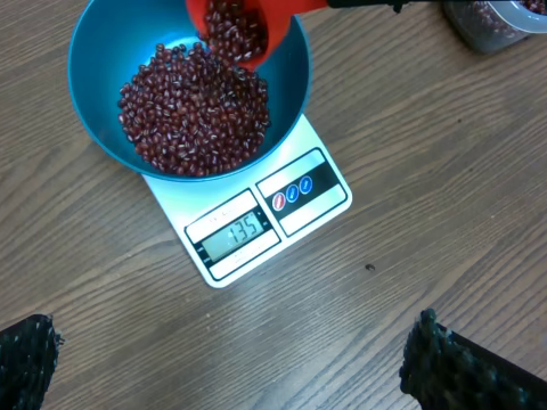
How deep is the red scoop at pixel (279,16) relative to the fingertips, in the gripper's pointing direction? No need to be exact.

Around 14 centimetres forward.

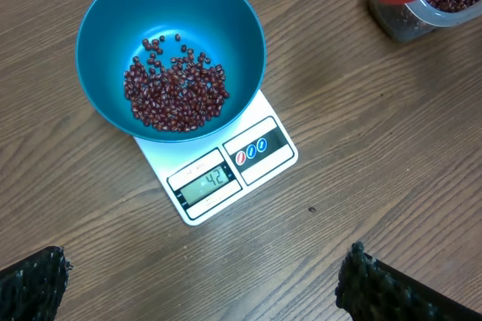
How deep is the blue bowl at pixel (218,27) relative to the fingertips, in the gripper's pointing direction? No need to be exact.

Around 27 centimetres forward.

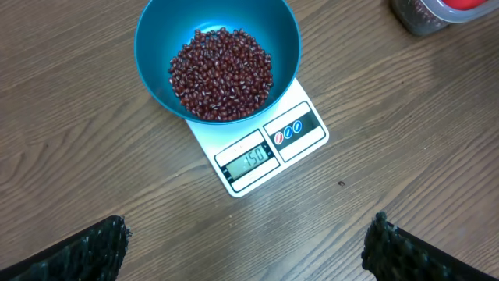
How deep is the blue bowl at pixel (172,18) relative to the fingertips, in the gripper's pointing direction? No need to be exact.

Around 25 centimetres forward.

